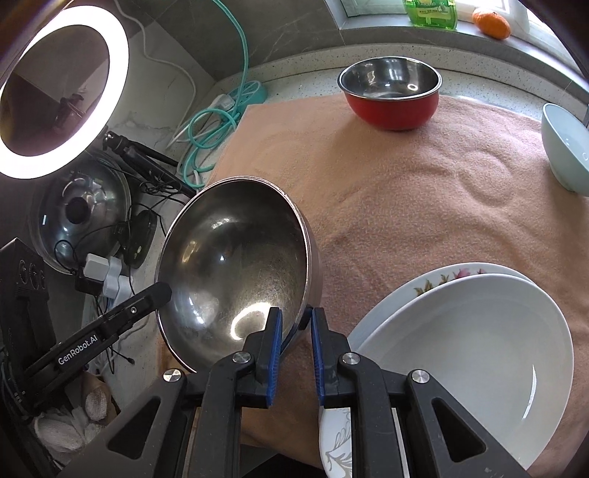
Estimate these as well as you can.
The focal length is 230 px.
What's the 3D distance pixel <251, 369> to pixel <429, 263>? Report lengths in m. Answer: approx. 0.152 m
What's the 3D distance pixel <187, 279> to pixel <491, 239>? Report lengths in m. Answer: approx. 0.266 m
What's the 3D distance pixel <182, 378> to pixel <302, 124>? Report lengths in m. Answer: approx. 0.295 m
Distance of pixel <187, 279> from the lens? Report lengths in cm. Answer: approx. 18.8 cm
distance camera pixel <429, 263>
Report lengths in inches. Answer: approx. 6.2 in
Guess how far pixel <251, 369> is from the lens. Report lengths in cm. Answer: approx. 7.5 cm
